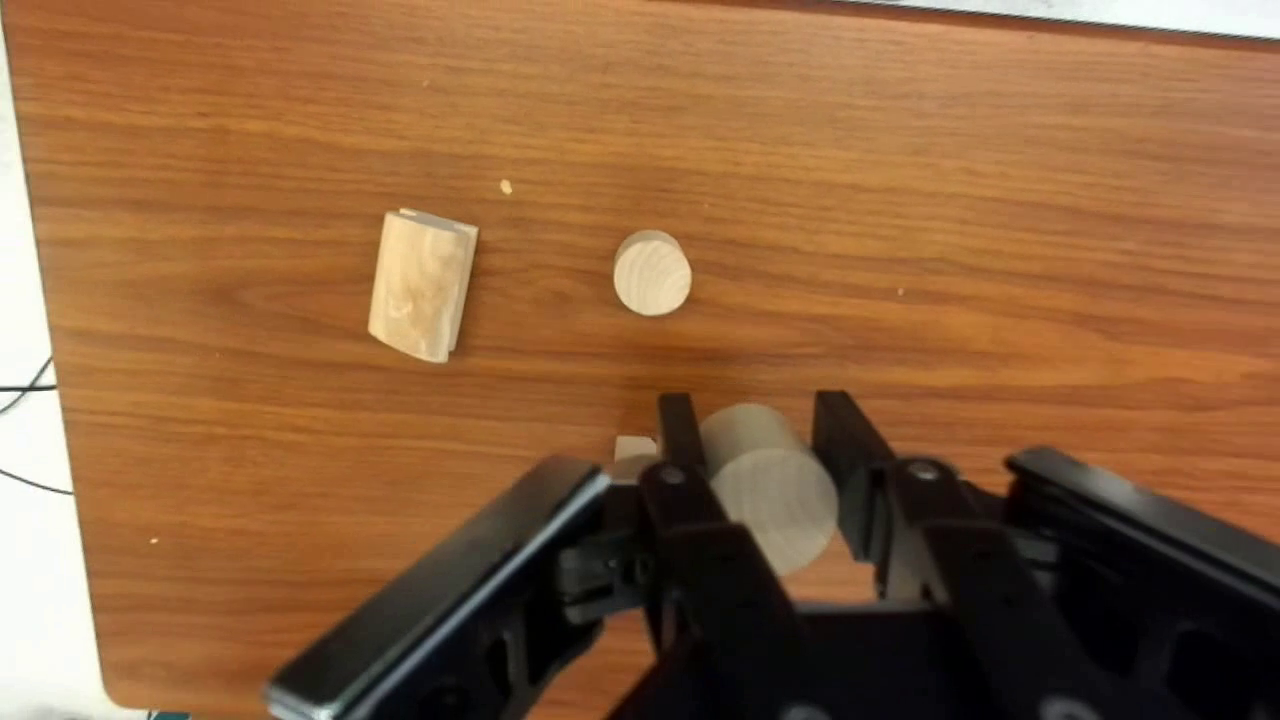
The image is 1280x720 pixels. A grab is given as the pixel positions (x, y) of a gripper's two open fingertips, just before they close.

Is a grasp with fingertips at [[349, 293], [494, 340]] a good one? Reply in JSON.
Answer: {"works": true}

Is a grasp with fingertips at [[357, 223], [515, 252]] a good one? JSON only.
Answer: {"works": true}

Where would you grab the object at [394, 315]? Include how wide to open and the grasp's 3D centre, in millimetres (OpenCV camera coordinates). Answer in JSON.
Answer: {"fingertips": [[365, 263], [492, 295]], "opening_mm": 52, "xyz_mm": [-86, -34, 300]}

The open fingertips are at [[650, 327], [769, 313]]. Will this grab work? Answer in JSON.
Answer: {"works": false, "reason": "slips"}

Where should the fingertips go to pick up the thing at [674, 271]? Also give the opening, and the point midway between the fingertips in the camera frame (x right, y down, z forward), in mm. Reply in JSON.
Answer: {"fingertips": [[590, 272], [712, 259]], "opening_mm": 50, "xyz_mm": [4, -39, 299]}

